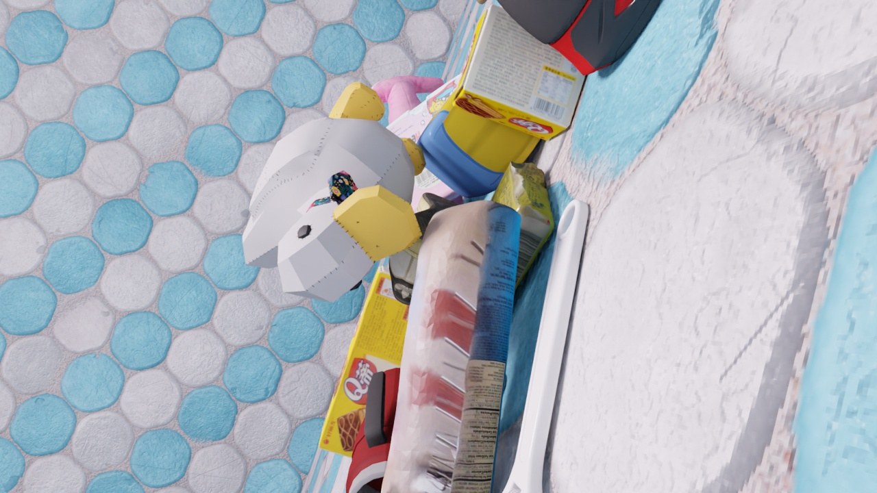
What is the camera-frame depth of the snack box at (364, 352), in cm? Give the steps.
Edge pixels: (388, 273), (328, 450)
Real size parallel to the image plane ≈ 23.2 cm
Apparent size = sqrt((388 - 328)^2 + (450 - 273)^2) = 187 px
Focal length ≈ 630 px
Distance from the camera = focal length * real size / apparent size = 630 * 23.2 / 187 = 78.2 cm
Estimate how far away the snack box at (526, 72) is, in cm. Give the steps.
Edge pixels: (469, 51), (581, 92)
Real size parallel to the image plane ≈ 11.1 cm
Apparent size = sqrt((581 - 469)^2 + (92 - 51)^2) = 119 px
Distance from the camera = focal length * real size / apparent size = 630 * 11.1 / 119 = 58.8 cm
